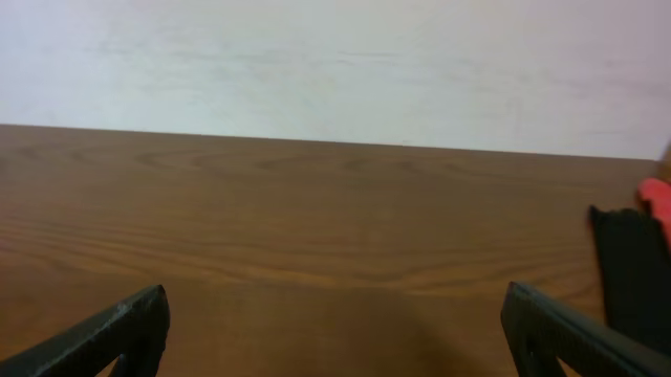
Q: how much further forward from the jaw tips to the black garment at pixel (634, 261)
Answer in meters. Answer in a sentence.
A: The black garment at pixel (634, 261) lies ahead of the gripper tips, along the gripper axis, by 0.218 meters.
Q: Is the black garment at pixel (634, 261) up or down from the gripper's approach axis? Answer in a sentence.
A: To aim directly at the black garment at pixel (634, 261), the end effector must shift, in its own frame, down.
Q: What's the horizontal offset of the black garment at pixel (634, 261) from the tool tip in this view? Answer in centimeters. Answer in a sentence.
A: Seen from the wrist camera, the black garment at pixel (634, 261) is offset from the fingertips by 31.3 centimeters to the right.
